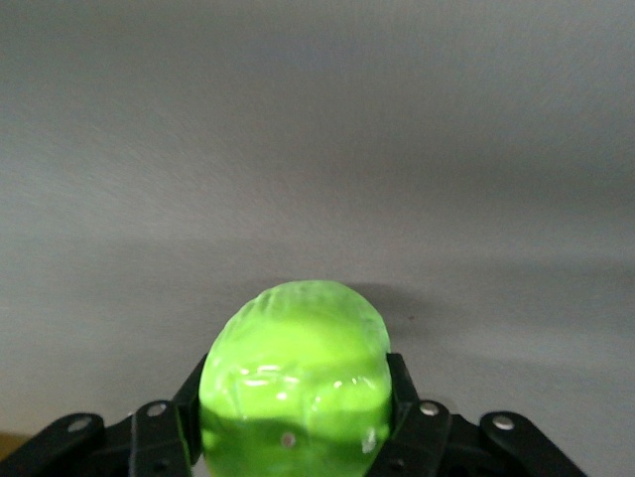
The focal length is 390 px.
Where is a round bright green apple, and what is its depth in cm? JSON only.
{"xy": [294, 393], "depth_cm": 10.6}
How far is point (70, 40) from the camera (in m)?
0.19
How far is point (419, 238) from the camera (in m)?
0.18
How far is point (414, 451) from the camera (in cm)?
8.8
